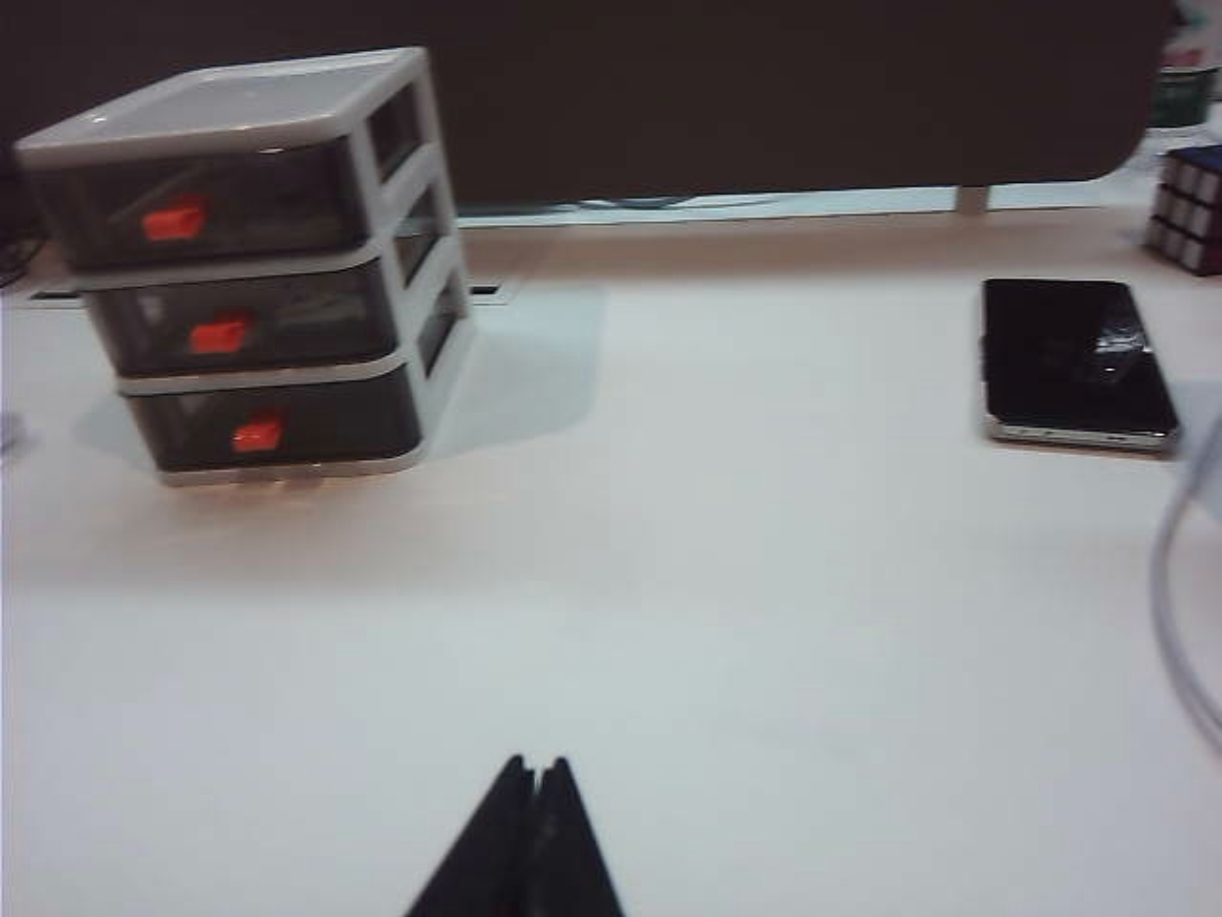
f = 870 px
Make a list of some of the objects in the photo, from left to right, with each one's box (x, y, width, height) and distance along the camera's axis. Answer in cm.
1. small plastic drawer unit: [17, 48, 455, 435]; 35.9 cm
2. black smartphone: [983, 279, 197, 172]; 41.1 cm

